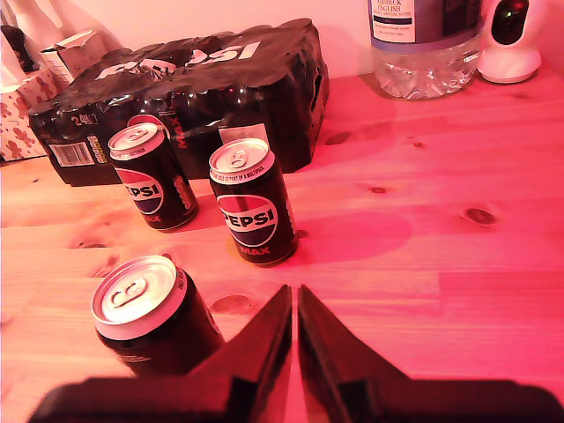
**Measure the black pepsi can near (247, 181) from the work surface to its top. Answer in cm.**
~11.5 cm

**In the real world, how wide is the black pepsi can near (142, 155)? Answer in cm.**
~6.3 cm

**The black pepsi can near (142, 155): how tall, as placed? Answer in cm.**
~11.5 cm

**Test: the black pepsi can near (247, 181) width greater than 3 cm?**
yes

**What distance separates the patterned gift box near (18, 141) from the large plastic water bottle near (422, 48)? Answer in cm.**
~69.6 cm

